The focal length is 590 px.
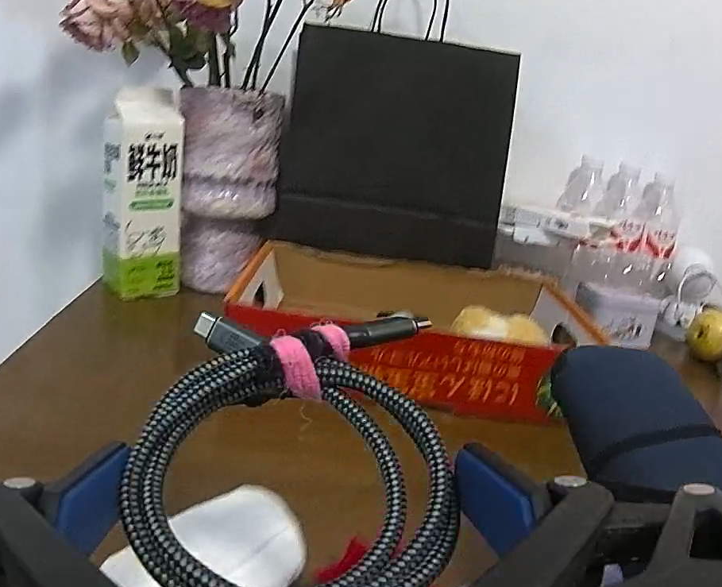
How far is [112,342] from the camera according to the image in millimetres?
514

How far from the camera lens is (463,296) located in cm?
68.0

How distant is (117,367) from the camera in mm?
470

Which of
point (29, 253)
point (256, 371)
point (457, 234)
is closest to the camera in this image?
point (256, 371)

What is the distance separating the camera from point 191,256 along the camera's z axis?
0.681 metres

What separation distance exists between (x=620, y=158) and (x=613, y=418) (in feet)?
2.197

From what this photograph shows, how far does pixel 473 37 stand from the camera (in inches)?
28.69

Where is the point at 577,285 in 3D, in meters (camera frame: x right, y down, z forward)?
(0.291, -0.012, 0.758)

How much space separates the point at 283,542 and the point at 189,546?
0.158 ft

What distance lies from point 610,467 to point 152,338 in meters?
0.443

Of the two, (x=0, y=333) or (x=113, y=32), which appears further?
(x=0, y=333)

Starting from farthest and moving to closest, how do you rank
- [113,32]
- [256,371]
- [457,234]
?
[457,234] → [113,32] → [256,371]

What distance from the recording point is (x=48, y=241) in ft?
2.535

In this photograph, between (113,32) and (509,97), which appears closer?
(113,32)

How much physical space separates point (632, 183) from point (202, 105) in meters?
0.587

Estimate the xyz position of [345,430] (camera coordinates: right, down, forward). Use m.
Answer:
(-0.010, 0.101, 0.430)

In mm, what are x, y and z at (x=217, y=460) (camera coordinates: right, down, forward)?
(-93, 109, 369)

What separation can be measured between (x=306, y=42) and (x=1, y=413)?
495mm

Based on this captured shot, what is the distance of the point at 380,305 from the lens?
68.5cm

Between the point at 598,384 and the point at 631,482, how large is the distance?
5.3 cm

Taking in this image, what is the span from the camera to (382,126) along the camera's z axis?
651 millimetres

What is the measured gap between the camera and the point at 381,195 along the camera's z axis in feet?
2.199

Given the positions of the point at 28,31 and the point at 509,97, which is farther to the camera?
the point at 28,31
